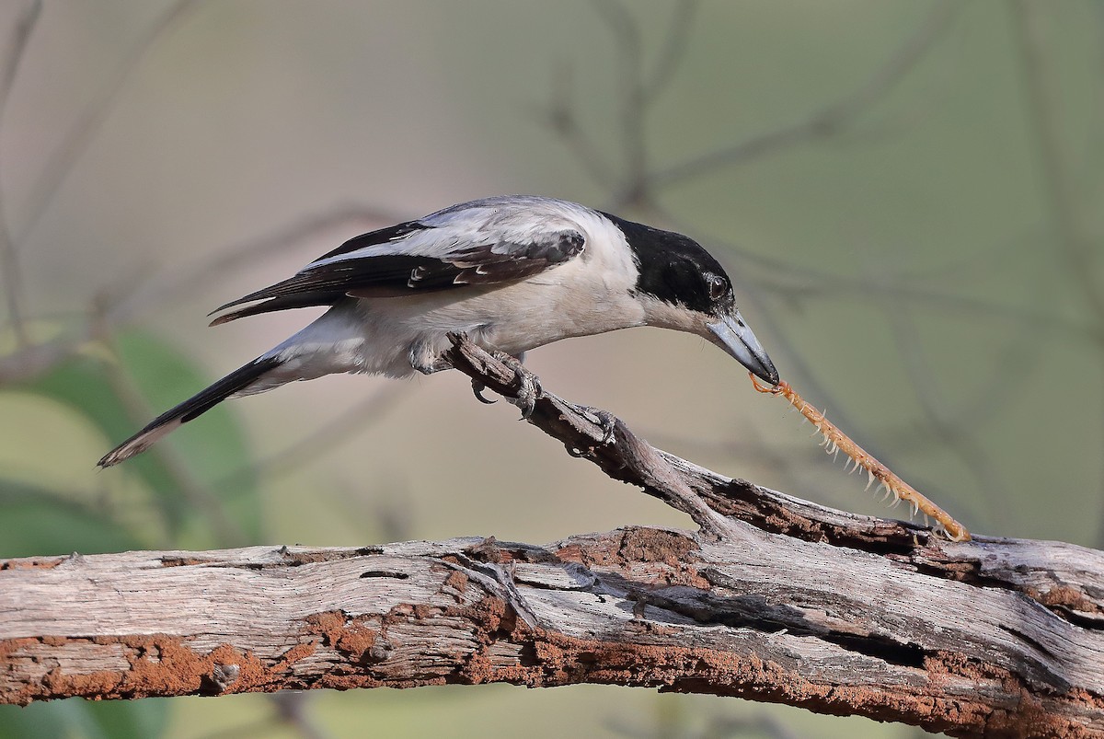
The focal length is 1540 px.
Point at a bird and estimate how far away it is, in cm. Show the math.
Location: (479, 295)
Opposite edges: (104, 456), (717, 262)
Apparent size = √((717 - 104)² + (456 - 262)²) = 643 px
Actual size ≈ 23.4 cm
Distance = focal length · actual size / apparent size = 1540 · 23.4 / 643 = 56.0 cm
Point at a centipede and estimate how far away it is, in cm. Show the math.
Location: (866, 463)
Opposite edges: (749, 373), (967, 540)
Apparent size = √((967 - 749)² + (540 - 373)²) = 275 px
Actual size ≈ 9.5 cm
Distance = focal length · actual size / apparent size = 1540 · 9.5 / 275 = 53.2 cm
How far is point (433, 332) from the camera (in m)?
0.555
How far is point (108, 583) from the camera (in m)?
0.439
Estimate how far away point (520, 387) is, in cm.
48.9
